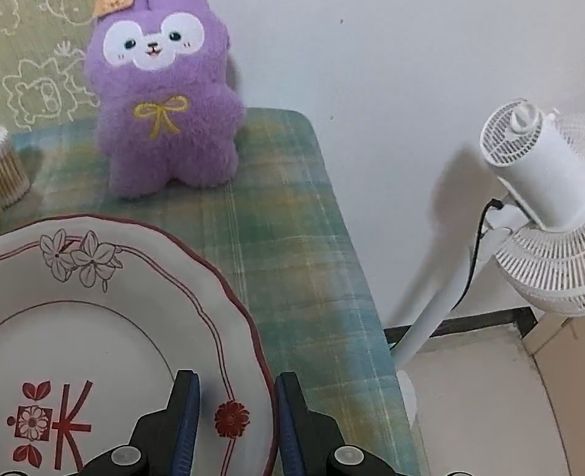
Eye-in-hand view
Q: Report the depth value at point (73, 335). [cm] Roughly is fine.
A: Roughly 13 centimeters.
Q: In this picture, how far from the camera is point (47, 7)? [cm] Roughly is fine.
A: Roughly 29 centimeters from the viewpoint.
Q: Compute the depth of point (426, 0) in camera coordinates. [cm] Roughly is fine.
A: It's 37 centimeters away.
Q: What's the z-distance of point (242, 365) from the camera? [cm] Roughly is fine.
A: Looks like 11 centimeters.
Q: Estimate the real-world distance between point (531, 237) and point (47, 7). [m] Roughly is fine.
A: Close to 0.64 meters.
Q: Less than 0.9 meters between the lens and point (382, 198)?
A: yes
